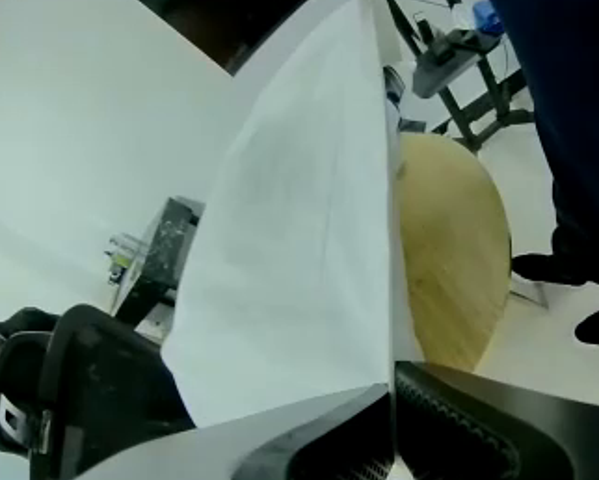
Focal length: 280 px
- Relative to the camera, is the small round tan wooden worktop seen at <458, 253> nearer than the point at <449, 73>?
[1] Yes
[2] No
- 1
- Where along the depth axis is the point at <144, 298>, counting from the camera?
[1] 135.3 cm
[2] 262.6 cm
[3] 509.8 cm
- 1
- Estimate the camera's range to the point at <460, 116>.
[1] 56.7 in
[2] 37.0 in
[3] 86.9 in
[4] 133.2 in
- 2
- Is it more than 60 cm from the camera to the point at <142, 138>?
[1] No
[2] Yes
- 2
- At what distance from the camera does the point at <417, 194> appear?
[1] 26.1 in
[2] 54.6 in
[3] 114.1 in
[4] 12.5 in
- 4
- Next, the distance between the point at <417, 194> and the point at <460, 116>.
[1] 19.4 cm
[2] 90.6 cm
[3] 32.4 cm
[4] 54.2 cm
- 2
